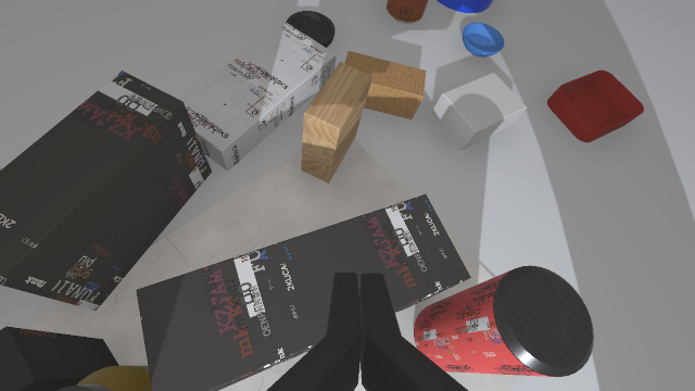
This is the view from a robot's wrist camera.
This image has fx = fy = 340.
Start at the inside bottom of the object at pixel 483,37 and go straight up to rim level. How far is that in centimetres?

1

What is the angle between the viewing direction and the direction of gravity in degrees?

28

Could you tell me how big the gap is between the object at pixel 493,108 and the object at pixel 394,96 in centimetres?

2

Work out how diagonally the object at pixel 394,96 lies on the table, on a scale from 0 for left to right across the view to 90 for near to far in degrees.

10

